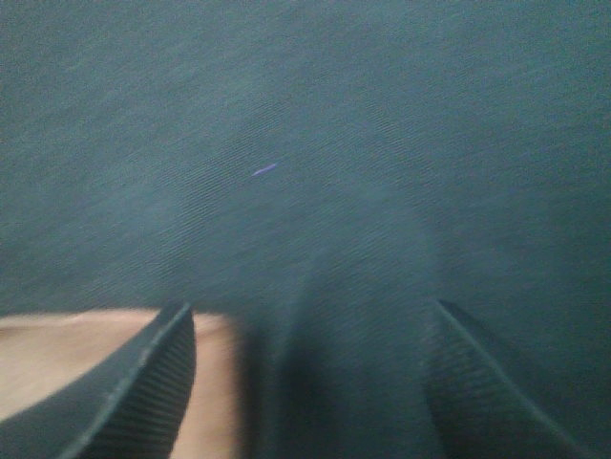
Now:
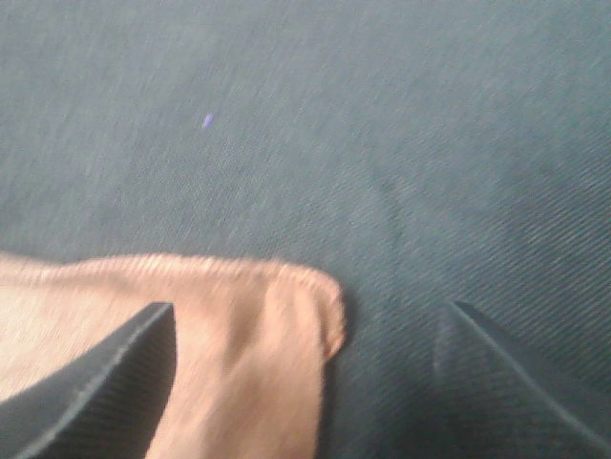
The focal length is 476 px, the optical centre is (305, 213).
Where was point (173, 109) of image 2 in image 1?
[229, 161]
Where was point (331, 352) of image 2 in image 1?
moved
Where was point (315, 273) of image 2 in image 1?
moved
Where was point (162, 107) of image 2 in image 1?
[219, 160]
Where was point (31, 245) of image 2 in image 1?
[106, 297]
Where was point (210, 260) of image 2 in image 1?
moved
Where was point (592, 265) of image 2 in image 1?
out of view
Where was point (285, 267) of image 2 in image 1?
moved
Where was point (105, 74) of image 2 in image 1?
[165, 130]
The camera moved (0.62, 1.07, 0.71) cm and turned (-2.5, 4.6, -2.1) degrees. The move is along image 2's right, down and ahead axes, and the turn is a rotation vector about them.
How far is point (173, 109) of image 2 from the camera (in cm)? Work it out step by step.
Match in image 1: (229, 161)
Lens distortion: small
Without the rotation = (229, 161) rotated by (2.5, -4.6, 2.1) degrees = (191, 135)
Disparity in y = 135 - 109 = 26 px
Pixels from centre = 135 - 213 = -78 px
Depth = (focal length * move down - pixels from centre * move ahead) / disparity = (476 * 1.07 - (-78) * 0.71) / 26 = (509.32 - (-55.38)) / 26 = 564.7 / 26 = 21.7 cm
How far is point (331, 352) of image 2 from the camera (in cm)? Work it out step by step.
Match in image 1: it moved, so can't triangulate
Estimated depth ≈ 15.4 cm
